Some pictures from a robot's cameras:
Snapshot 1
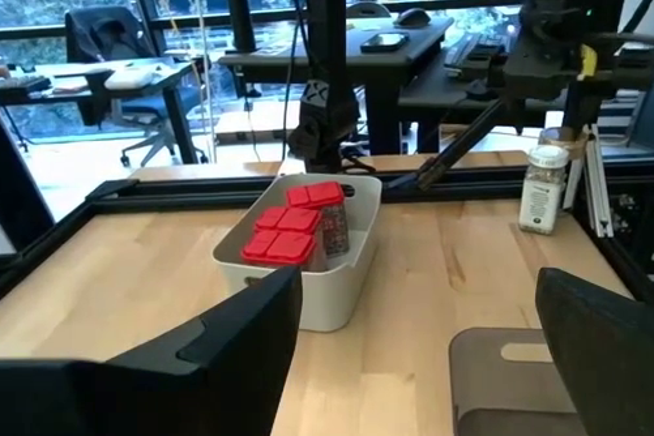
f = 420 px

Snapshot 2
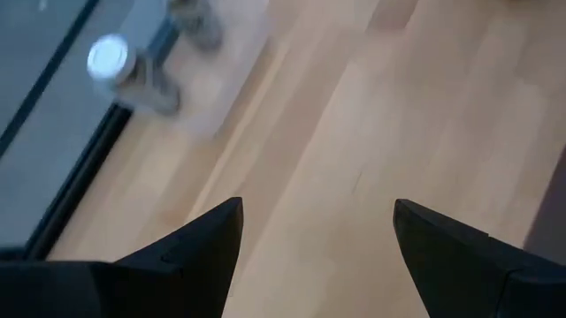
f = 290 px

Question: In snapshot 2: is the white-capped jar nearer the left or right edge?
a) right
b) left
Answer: b)

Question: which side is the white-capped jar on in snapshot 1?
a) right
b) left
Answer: a)

